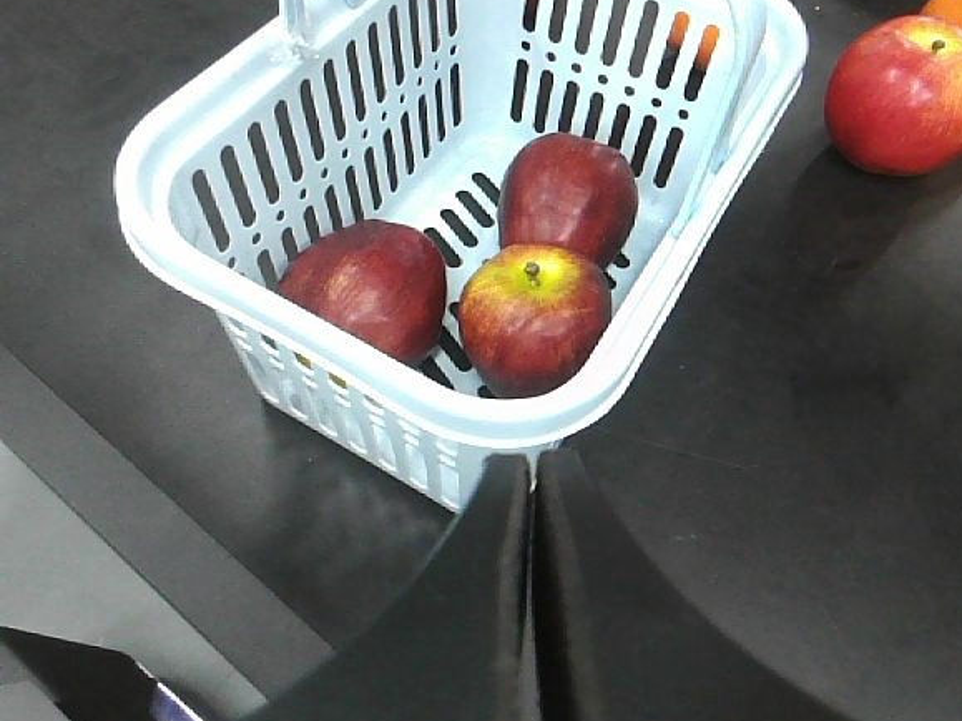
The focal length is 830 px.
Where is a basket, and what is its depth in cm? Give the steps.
Pixel: (218, 87)
Edge pixels: (260, 29), (685, 283)
Size in the image = √((685 - 260)² + (283 - 29)²) = 495 px
Real size ≈ 19.8 cm
Distance from the camera = focal length · real size / size in the image = 830 · 19.8 / 495 = 33.2 cm
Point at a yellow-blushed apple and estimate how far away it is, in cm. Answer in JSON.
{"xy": [535, 316], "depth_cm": 36.1}
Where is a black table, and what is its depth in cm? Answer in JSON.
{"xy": [796, 417], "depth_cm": 44.6}
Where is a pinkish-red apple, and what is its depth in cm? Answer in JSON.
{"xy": [908, 93], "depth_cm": 49.2}
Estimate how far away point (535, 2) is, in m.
0.46
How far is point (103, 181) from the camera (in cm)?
48.1
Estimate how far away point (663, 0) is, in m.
0.41
